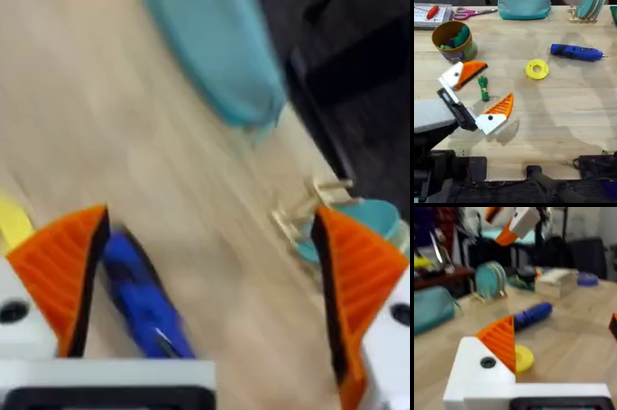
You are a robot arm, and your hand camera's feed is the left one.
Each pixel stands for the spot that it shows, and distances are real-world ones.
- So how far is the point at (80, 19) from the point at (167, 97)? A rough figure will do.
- ~12 cm
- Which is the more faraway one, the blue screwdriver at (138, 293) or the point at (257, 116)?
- The point at (257, 116)
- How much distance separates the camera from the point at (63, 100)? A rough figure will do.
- ~44 cm
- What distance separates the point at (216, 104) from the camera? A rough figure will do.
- ~49 cm
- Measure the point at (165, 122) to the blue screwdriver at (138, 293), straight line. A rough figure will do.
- ~20 cm
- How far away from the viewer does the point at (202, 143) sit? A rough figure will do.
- ~50 cm
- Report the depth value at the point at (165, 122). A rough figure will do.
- ~48 cm
